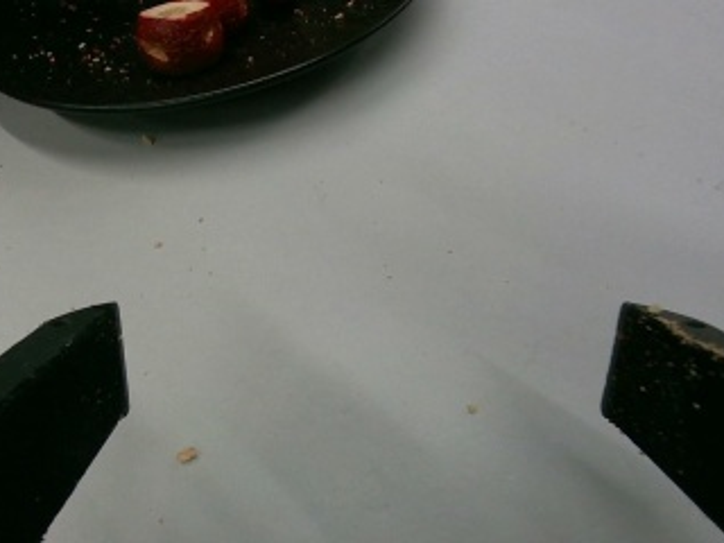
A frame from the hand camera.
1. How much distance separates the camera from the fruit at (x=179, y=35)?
~0.167 m
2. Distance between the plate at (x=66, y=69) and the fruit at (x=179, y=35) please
~0.055 m
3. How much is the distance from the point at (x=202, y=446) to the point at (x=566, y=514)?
~0.082 m
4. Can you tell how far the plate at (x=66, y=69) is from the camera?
~0.184 m
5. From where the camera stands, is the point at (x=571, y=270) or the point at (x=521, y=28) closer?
The point at (x=571, y=270)
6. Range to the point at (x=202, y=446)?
~0.115 m
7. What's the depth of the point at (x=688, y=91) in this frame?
~0.177 m
